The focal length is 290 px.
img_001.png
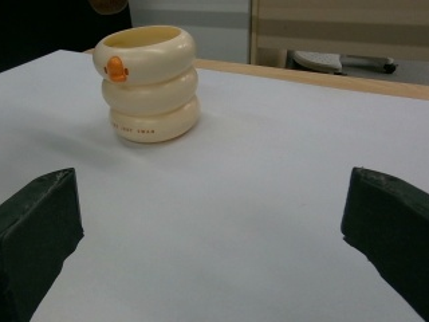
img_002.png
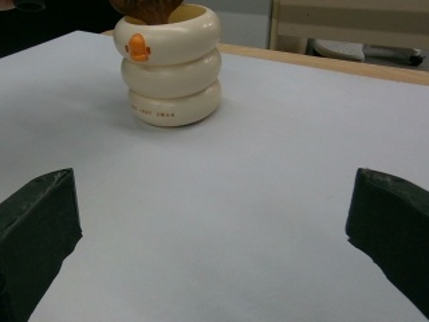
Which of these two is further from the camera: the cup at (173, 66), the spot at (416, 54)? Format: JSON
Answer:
{"estimate": "spot at (416, 54)"}
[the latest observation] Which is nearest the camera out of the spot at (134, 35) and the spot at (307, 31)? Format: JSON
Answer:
{"estimate": "spot at (134, 35)"}
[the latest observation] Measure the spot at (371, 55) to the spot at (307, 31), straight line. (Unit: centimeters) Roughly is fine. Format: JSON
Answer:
{"estimate_cm": 66}
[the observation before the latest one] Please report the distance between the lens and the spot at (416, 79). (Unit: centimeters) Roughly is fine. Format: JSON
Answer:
{"estimate_cm": 178}
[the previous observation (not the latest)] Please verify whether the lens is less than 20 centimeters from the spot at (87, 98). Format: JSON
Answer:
{"estimate": false}
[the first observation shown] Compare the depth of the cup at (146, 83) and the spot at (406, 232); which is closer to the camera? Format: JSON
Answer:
{"estimate": "spot at (406, 232)"}
